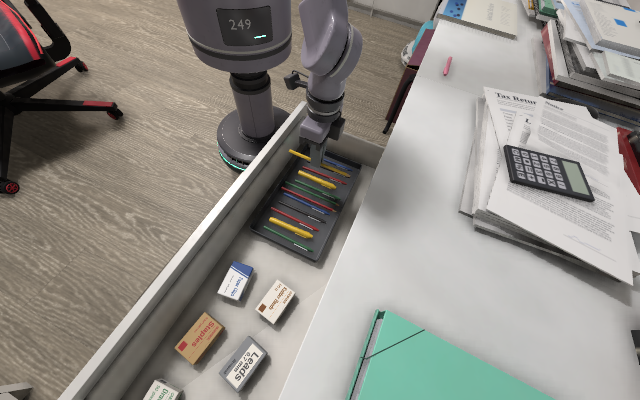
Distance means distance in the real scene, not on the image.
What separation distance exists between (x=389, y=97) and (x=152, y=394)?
202.4 cm

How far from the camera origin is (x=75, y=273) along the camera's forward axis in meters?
1.026

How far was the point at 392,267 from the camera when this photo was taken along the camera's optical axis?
1.451 feet

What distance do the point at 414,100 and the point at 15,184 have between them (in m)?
1.868

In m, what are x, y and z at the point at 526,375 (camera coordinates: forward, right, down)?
(0.372, 0.324, 0.275)

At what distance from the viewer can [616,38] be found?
749mm

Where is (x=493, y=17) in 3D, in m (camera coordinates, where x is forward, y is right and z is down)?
(1.040, 0.761, -0.800)

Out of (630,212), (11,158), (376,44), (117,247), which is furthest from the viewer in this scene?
(376,44)

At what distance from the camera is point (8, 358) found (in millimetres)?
864

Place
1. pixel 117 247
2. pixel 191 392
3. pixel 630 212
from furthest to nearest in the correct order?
1. pixel 117 247
2. pixel 630 212
3. pixel 191 392

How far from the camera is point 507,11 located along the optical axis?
3.573 ft

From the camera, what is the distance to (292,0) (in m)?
2.607

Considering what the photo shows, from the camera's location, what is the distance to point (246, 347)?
45.8cm

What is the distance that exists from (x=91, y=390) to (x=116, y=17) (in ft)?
9.805

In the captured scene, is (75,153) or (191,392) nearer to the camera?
(191,392)

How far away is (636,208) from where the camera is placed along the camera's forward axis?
0.510m

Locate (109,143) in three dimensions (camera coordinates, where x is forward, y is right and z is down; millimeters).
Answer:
(1398, -1241, -333)

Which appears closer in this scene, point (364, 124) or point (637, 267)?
point (637, 267)

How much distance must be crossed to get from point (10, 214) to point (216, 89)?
1.283 meters

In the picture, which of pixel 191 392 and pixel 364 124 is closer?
pixel 191 392

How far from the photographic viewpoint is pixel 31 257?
1044 mm

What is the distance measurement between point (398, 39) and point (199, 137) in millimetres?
2137

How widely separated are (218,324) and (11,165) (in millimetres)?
1707
